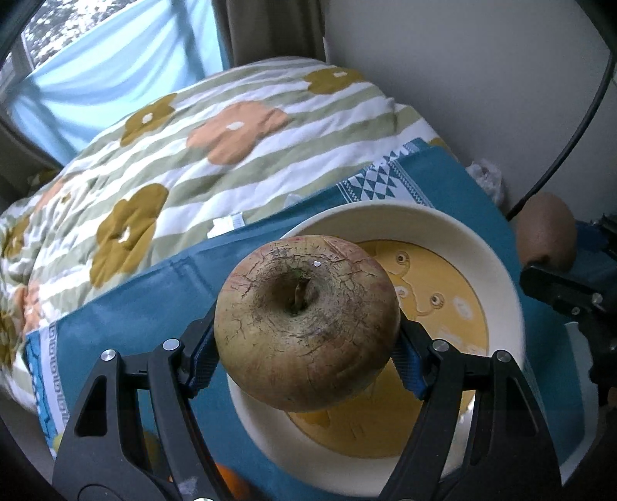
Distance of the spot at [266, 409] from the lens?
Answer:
0.113 m from the camera.
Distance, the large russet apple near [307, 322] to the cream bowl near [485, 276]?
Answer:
Around 0.147 m, point to point.
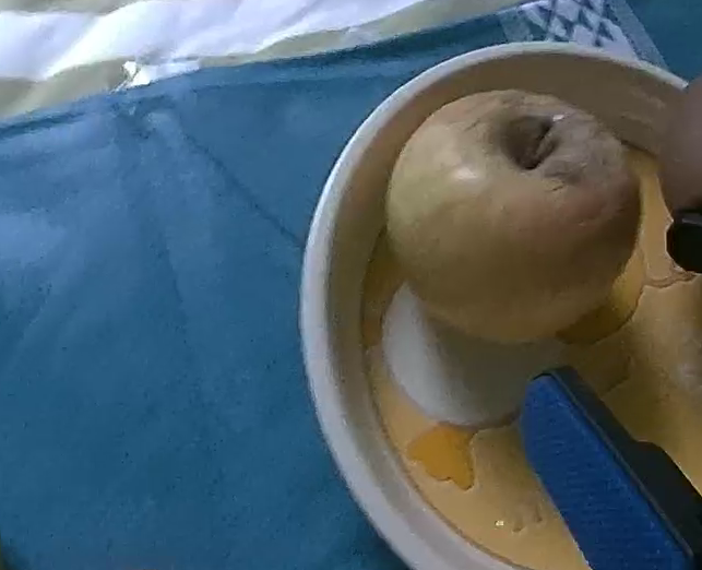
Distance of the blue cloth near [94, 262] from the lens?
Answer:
0.206 m from the camera.
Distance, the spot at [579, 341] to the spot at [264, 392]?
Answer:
Around 0.102 m, point to point.
